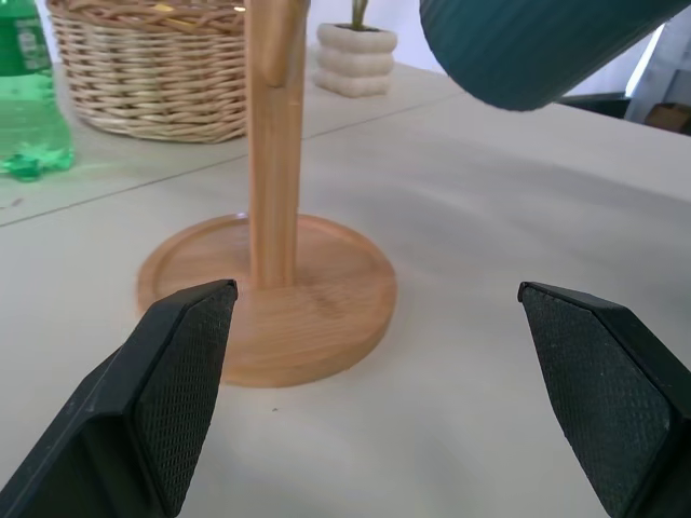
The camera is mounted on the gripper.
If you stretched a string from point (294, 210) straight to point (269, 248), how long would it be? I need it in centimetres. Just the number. 2.2
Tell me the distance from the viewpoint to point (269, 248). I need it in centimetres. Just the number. 19.5
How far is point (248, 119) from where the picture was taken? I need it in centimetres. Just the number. 16.0
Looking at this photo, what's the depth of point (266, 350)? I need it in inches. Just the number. 7.1
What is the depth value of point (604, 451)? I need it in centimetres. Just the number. 7.0
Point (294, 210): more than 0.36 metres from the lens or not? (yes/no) no
